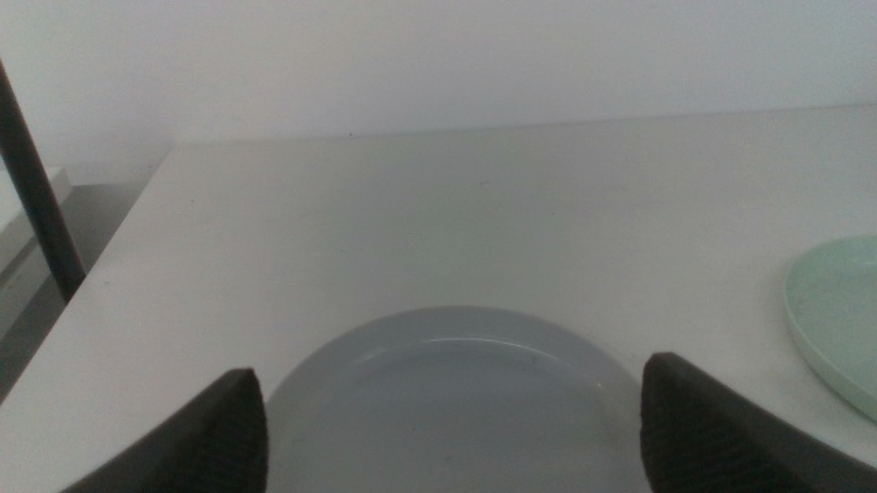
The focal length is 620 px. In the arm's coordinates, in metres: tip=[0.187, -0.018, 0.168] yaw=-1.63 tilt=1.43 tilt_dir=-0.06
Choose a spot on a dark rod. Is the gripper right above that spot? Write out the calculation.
Dark rod: pixel (19, 155)
Going straight down, the gripper lands: below the picture
Error right in the picture ~ -0.262 m
Error up in the picture ~ 0.279 m
Picture right, in the arm's axes = (cos(yaw), sin(yaw)) = (cos(-1.63), sin(-1.63)) = (-0.059, -0.998)
Picture up, in the arm's axes = (-sin(yaw), cos(yaw)) = (0.998, -0.059)
Move = error right * picture right + error up * picture up = -0.262 * (-0.059, -0.998) + 0.279 * (0.998, -0.059) = (0.294, 0.245) m
Target = tip + move = (0.187, -0.018) + (0.294, 0.245) = (0.481, 0.227) m
Length of the move = sqrt(0.294**2 + 0.245**2) = 0.383 m
Lined up (within 0.02 m)? 0.383 >= 0.02, so no
